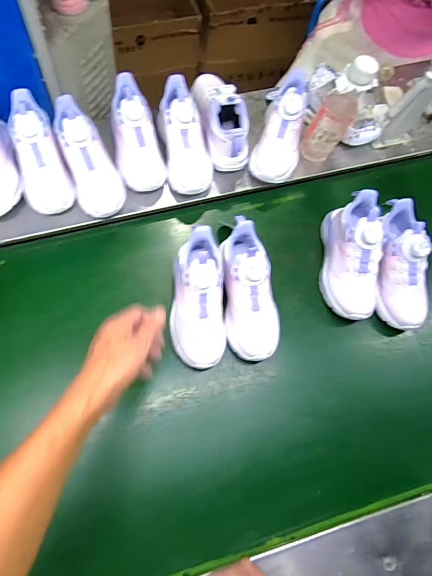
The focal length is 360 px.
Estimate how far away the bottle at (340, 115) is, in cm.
64.7
